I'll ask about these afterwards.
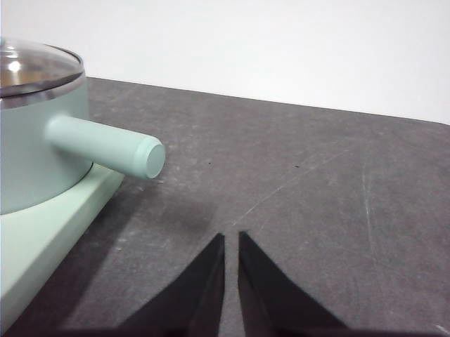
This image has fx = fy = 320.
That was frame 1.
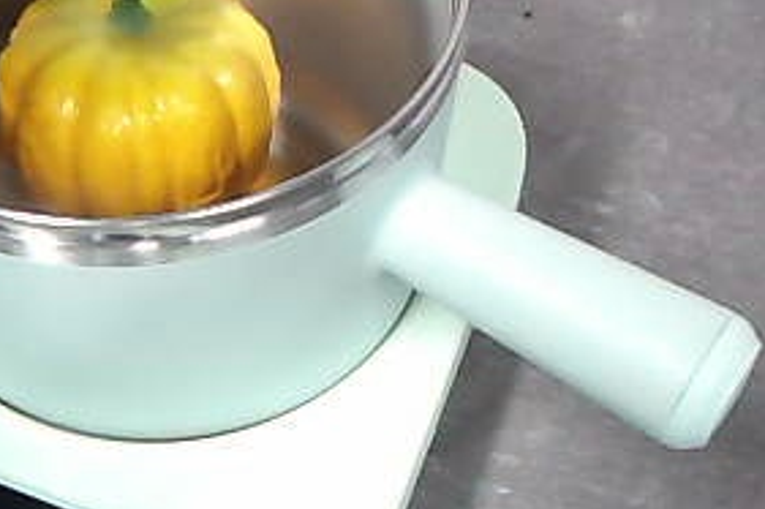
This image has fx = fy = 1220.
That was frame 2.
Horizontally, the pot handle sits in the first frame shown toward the left.
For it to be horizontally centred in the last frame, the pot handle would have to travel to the left.
